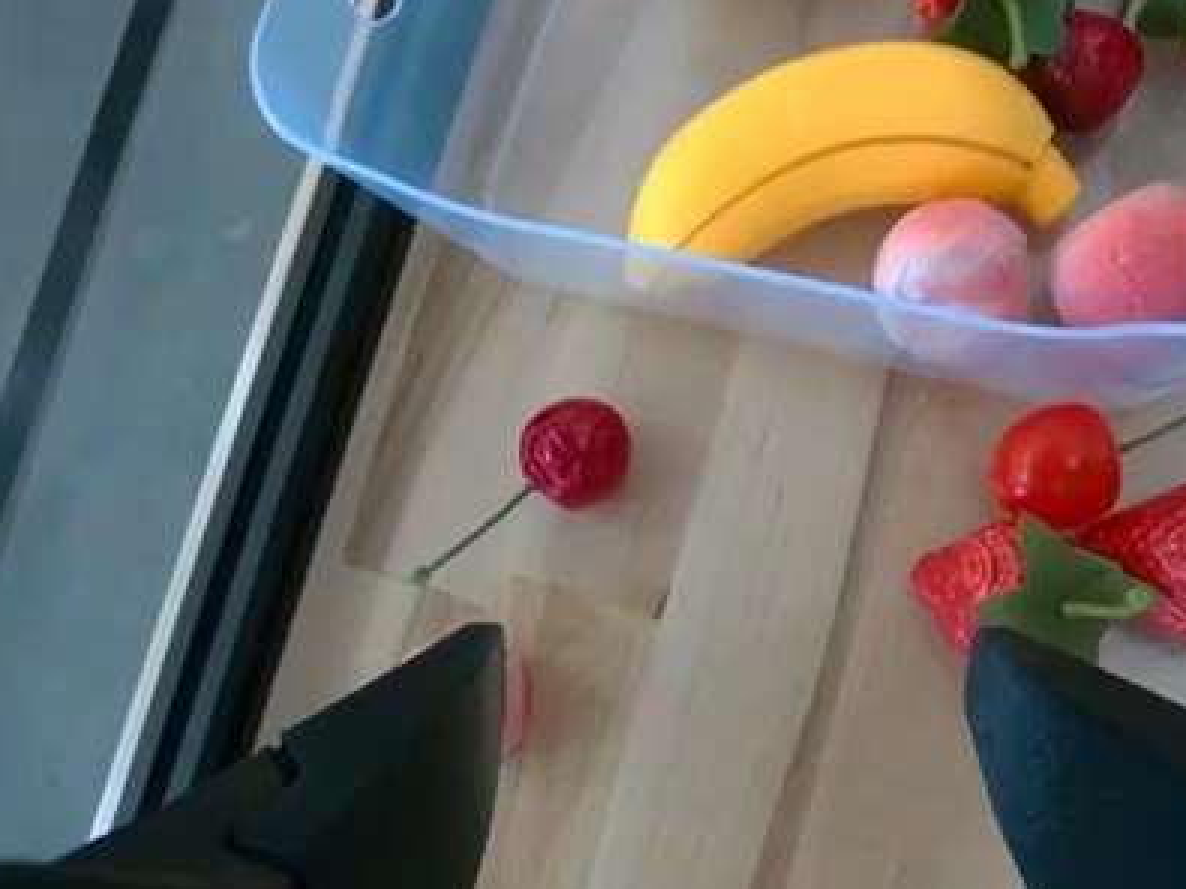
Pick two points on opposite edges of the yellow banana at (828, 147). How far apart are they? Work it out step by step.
Physical span ~ 8.3 cm
Edges: (648, 172), (1046, 117)
Span in the image = sqrt((1046 - 648)**2 + (172 - 117)**2) = 402 px
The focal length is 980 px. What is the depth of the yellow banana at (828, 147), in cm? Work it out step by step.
Depth = focal length * physical span / span in the image = 980 * 8.3 / 402 = 20.2 cm
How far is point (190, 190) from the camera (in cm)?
130.2
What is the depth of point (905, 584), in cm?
21.2
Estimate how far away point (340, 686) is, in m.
0.245
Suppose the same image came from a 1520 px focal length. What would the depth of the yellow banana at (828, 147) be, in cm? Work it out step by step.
Depth = focal length * physical span / span in the image = 1520 * 8.3 / 402 = 31.4 cm
